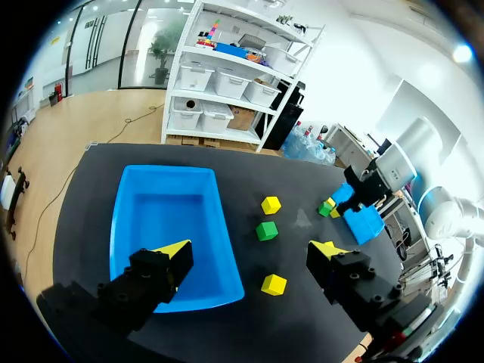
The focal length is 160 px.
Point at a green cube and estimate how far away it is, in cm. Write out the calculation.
Pixel: (266, 231)
Opposite edges: (257, 234), (276, 227)
Apparent size = √((276 - 257)² + (234 - 227)²) = 20 px
Physical size ≈ 4.1 cm
Distance = focal length × physical size / apparent size = 160 × 4.1 / 20 = 32.8 cm
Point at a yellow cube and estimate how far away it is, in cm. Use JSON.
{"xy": [274, 283], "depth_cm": 23.1}
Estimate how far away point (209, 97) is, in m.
1.216
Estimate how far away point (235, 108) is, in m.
1.563
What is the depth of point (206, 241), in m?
0.266
